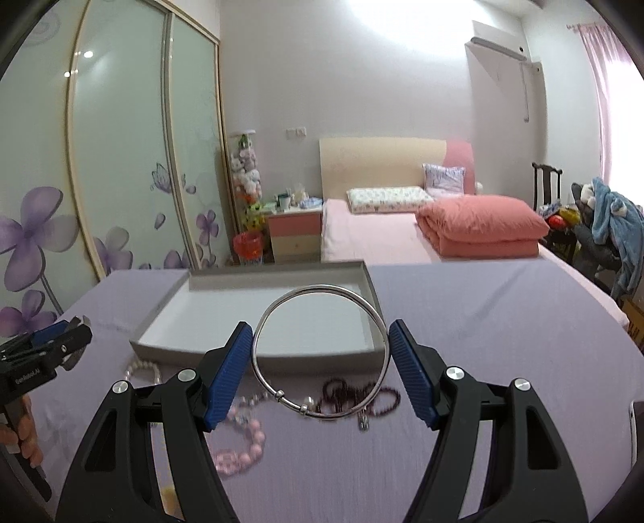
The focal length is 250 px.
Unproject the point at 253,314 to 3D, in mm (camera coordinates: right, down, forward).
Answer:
(-99, 78, 349)

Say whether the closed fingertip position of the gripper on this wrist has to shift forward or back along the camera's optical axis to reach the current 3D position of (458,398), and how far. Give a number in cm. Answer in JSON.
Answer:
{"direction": "back", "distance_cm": 7.3}

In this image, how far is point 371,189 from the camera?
6.581ft

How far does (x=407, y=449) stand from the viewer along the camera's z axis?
0.514 ft

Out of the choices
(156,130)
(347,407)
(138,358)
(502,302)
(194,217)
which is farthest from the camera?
(194,217)

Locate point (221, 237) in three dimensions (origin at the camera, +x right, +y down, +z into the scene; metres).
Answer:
(-0.868, -0.202, 2.031)

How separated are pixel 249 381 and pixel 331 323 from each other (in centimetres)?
13.4

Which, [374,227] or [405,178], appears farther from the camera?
[405,178]

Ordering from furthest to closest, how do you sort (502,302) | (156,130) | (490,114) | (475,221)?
(490,114) → (156,130) → (475,221) → (502,302)

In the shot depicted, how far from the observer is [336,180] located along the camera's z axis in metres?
2.10

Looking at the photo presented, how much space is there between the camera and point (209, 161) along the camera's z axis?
1785mm

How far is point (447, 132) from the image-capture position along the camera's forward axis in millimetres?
1904

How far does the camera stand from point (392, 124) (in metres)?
1.92

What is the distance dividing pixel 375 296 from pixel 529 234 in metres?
1.22

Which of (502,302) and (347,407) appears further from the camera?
(502,302)

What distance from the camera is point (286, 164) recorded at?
6.941 ft

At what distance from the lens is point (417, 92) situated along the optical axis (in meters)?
1.77

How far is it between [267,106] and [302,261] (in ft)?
4.74

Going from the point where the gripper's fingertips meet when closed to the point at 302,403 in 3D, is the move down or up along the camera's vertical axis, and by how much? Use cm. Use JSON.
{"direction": "down", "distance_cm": 10.2}

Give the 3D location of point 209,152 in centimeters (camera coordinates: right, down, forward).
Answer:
(-92.8, -89.9, 176.7)

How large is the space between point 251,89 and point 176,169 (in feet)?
3.76

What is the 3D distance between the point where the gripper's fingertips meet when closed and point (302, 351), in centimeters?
16.8

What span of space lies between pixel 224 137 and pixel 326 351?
229.4cm

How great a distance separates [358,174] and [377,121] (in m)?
0.54

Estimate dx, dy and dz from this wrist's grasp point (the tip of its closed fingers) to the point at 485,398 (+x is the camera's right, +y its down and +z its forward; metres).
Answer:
(0.051, 0.007, -0.072)

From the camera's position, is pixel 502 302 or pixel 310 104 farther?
pixel 310 104

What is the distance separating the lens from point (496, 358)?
0.23 m
